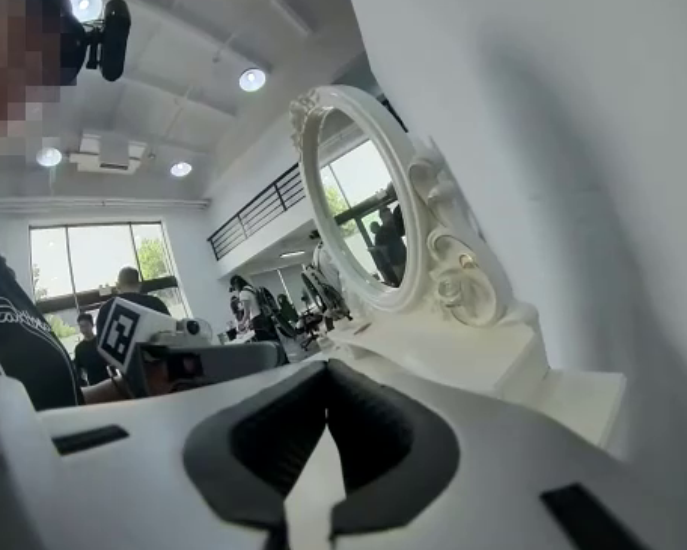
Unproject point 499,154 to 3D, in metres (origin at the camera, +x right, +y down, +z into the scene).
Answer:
(0.591, -0.434, 0.693)

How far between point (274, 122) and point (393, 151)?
5.512 m

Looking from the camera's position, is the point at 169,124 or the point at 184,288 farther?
the point at 184,288

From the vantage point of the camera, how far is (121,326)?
16.1cm

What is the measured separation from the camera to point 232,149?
4945 millimetres

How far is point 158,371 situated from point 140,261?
6411 millimetres

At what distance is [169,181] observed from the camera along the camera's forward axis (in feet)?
16.360

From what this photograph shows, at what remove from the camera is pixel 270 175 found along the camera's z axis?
4.824 m

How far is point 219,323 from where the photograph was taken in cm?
545.6

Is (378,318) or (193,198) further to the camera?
(193,198)

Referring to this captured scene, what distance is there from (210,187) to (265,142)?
93.07 inches

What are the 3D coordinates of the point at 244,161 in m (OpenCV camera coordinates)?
(-2.499, -2.848, 5.032)

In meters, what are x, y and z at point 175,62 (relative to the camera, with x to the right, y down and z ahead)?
(-3.141, -3.942, 2.541)

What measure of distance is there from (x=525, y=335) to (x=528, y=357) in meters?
0.036

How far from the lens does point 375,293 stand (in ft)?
2.300

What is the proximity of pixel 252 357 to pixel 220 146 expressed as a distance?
680.0 cm

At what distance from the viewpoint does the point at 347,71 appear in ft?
12.312

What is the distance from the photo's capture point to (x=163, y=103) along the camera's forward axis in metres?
3.143

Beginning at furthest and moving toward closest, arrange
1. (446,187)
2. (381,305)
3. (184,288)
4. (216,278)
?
(216,278), (184,288), (381,305), (446,187)

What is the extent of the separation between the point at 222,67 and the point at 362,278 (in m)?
5.379

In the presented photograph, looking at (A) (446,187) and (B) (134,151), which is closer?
(A) (446,187)

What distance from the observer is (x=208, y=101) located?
3.718 metres

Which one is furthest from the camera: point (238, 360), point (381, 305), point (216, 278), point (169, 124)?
point (216, 278)
